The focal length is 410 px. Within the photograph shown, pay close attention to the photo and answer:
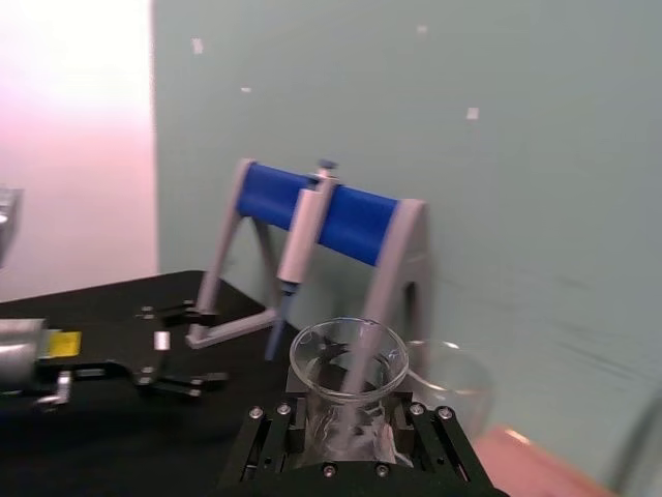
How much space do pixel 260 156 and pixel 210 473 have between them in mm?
481

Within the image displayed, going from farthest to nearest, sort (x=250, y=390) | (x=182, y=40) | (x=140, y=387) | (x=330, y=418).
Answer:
(x=182, y=40)
(x=250, y=390)
(x=140, y=387)
(x=330, y=418)

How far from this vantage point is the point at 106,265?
1.013 m

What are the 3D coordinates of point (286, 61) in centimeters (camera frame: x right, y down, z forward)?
(-6.4, -28.1, 60.9)

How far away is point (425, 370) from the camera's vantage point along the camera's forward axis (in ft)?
1.468

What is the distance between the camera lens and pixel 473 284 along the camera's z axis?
17.47 inches

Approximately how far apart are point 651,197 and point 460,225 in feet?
0.549

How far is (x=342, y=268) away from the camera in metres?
0.591

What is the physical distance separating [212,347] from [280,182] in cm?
26.7

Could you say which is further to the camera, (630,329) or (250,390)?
(250,390)

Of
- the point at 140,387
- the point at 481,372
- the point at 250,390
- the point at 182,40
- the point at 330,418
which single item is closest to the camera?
the point at 330,418

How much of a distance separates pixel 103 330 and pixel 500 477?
37.4cm

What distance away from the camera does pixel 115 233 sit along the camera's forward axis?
3.290 feet

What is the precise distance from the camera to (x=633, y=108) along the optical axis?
1.048 ft

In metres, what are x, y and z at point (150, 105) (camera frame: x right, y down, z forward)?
(-0.423, -0.341, 0.961)

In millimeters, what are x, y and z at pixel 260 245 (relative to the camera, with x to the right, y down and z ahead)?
(-104, -4, 622)

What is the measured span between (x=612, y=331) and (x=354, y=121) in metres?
0.367

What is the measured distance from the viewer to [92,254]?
984 millimetres

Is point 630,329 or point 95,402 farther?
point 95,402

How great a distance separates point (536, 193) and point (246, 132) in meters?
0.495

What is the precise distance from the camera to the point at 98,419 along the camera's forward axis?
43.4cm

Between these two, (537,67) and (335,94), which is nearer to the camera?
(537,67)

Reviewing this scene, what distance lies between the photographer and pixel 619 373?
354 mm
